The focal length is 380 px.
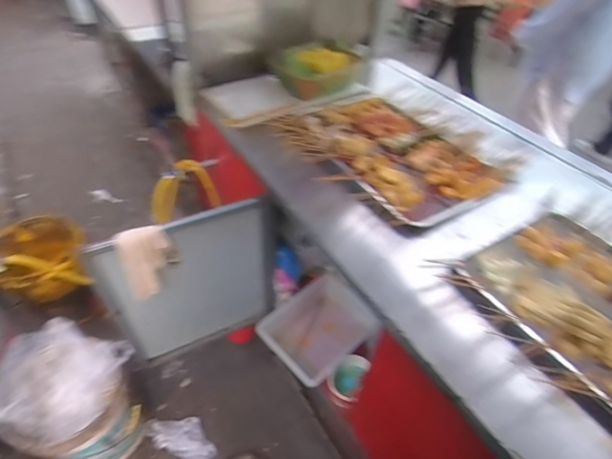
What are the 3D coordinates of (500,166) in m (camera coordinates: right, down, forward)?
(0.521, -0.168, 1.014)

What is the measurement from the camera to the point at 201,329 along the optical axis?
1269 mm

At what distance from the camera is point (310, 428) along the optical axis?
1.295 metres

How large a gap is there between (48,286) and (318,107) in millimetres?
1137

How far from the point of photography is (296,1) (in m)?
1.416

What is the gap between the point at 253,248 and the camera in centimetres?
114.2

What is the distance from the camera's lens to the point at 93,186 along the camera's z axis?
6.920ft

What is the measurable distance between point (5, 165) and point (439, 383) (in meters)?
2.610

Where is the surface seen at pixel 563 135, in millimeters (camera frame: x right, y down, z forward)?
(1400, -511, 2055)

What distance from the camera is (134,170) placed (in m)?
2.181

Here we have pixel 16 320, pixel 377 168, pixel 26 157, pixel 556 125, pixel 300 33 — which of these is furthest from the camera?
pixel 26 157

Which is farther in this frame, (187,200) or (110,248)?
(187,200)

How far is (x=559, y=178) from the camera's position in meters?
0.978

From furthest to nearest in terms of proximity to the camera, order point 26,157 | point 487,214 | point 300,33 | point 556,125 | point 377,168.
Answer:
point 26,157 → point 556,125 → point 300,33 → point 377,168 → point 487,214

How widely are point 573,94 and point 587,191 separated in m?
0.885

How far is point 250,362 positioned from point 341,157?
81.8 cm

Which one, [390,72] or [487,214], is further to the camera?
[390,72]

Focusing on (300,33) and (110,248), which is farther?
(300,33)

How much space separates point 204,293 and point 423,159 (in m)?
0.762

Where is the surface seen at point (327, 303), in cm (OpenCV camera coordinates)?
(7.9, 27.5, 139.7)

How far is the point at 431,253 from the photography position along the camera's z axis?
0.846 metres

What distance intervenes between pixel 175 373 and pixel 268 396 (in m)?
0.356

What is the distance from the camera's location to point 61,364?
3.620 ft
